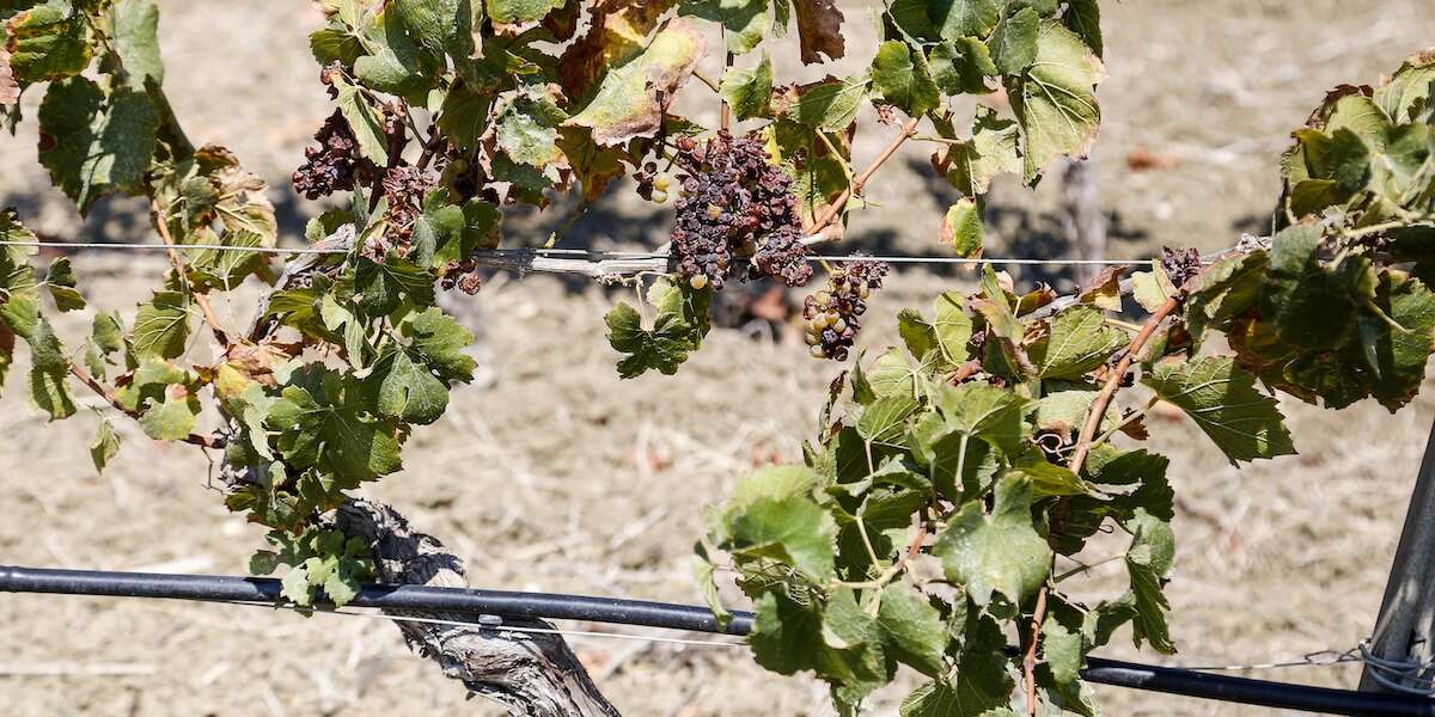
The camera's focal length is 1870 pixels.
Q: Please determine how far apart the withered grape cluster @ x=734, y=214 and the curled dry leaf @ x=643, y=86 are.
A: 10.1 centimetres
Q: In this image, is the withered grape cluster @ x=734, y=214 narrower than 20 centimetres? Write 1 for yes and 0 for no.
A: 1
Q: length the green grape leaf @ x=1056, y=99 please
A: 10.2 centimetres
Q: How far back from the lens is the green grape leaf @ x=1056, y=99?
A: 120.8 centimetres
